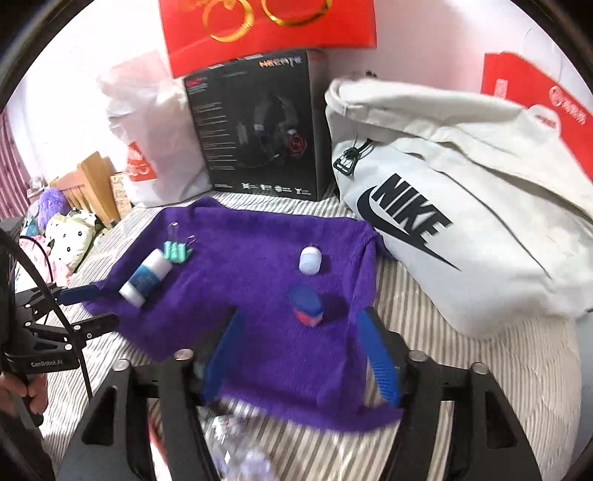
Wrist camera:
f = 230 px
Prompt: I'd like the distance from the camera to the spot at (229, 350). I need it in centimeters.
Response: 8.6

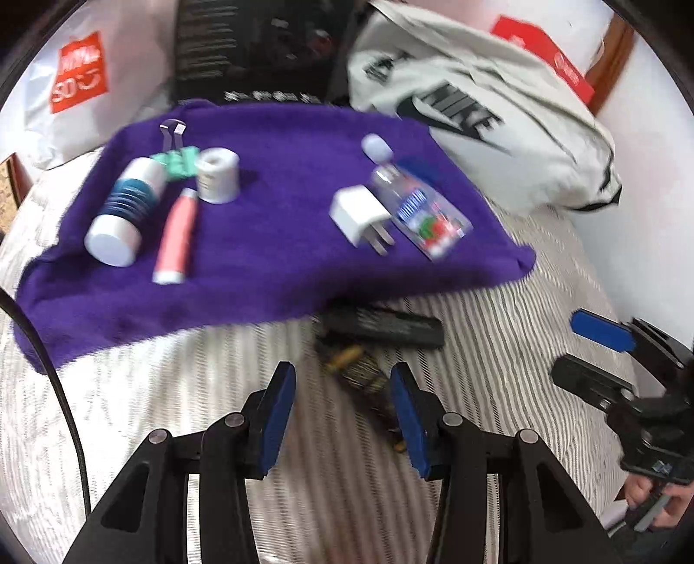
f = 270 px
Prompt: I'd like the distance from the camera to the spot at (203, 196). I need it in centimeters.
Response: 16.6

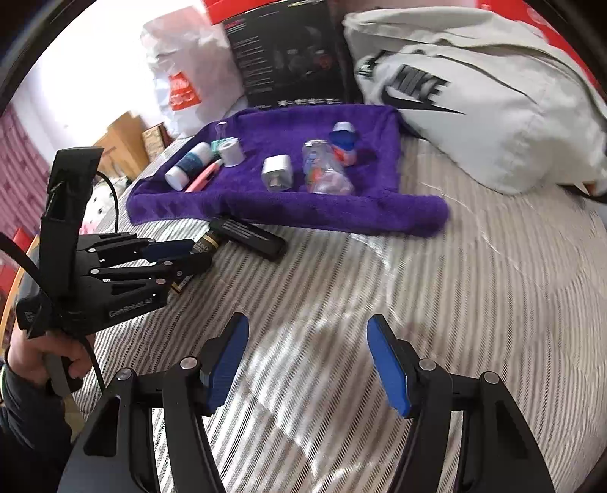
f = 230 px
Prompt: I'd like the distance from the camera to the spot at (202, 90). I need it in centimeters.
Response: 33.2

